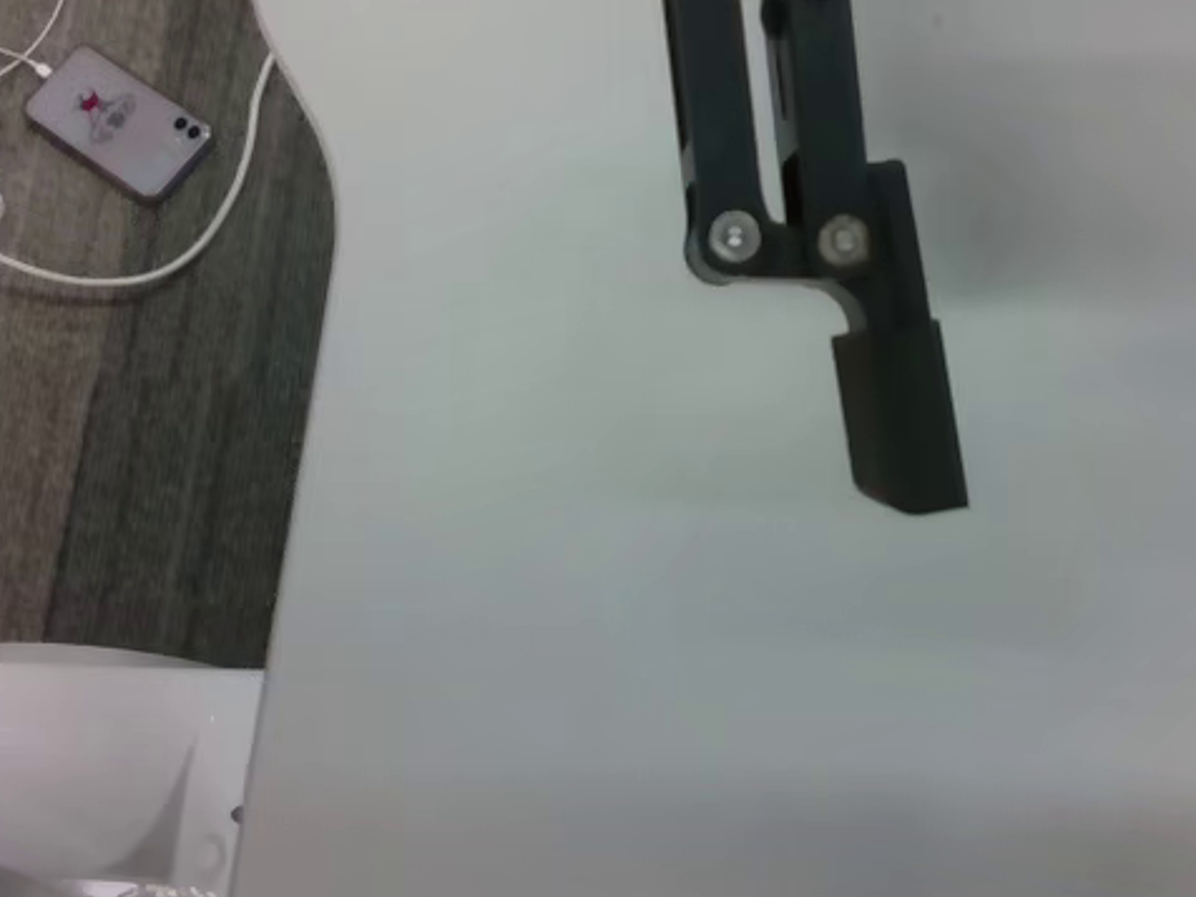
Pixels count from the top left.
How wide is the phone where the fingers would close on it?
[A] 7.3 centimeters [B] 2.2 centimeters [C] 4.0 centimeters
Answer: [A]
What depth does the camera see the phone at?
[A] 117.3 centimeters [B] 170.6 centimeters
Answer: [A]
